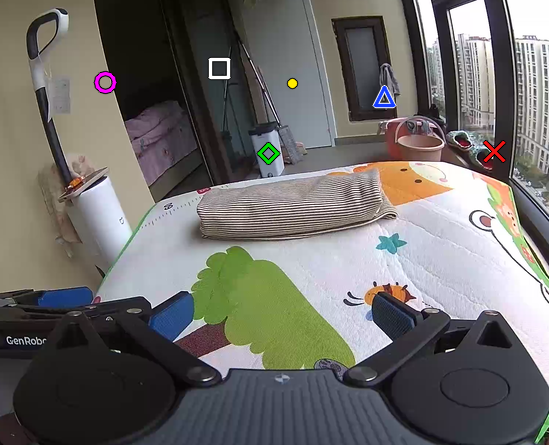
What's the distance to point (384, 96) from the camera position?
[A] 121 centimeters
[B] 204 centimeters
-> B
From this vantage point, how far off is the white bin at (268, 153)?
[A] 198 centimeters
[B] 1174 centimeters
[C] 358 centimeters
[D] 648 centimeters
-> A
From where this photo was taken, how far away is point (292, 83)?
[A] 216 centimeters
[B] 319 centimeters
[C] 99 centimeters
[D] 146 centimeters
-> A
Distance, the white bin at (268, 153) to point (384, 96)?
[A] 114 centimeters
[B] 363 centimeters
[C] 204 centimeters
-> A
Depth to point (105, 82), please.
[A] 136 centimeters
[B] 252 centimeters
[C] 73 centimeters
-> C
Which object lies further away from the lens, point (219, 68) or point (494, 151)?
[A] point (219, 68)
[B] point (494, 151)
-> A
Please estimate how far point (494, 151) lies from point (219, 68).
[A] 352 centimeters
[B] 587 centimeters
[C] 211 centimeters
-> C
